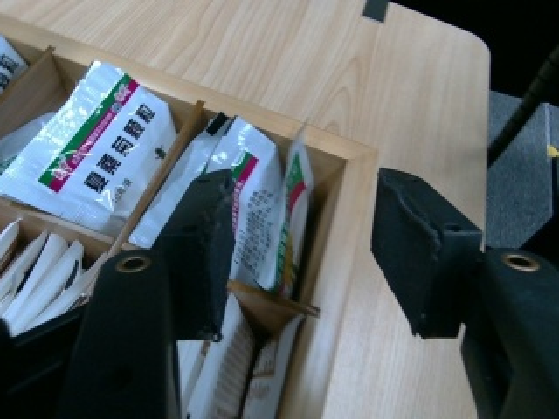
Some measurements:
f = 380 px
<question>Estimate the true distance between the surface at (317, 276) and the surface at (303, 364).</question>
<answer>3.0 centimetres</answer>
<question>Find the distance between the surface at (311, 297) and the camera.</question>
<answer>13.0 centimetres</answer>
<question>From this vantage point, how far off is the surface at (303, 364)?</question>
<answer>12.0 centimetres</answer>
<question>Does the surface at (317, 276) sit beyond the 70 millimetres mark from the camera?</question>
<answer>yes</answer>
